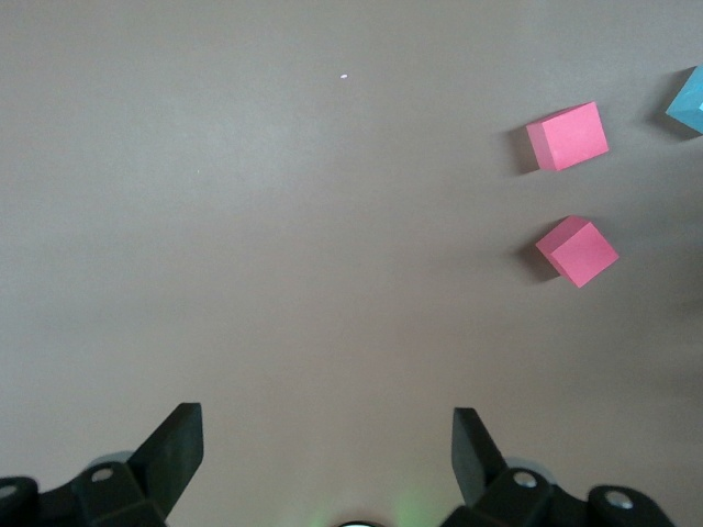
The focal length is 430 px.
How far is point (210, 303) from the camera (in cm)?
63.0
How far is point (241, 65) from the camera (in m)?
0.544
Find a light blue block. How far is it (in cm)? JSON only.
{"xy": [687, 107], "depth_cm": 48.8}
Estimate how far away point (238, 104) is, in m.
0.557
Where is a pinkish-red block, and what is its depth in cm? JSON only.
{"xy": [567, 137], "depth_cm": 48.4}
